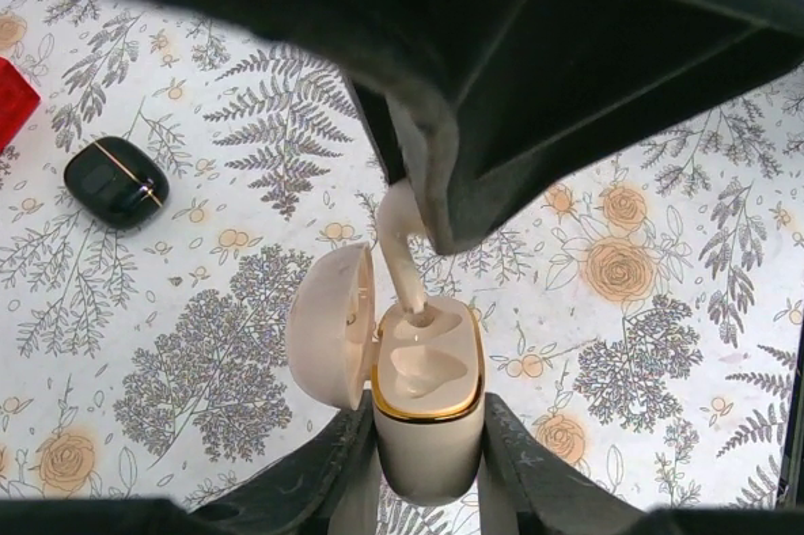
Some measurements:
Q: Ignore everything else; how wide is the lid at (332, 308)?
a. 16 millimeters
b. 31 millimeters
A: a
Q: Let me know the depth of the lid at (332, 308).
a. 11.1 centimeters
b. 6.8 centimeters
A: a
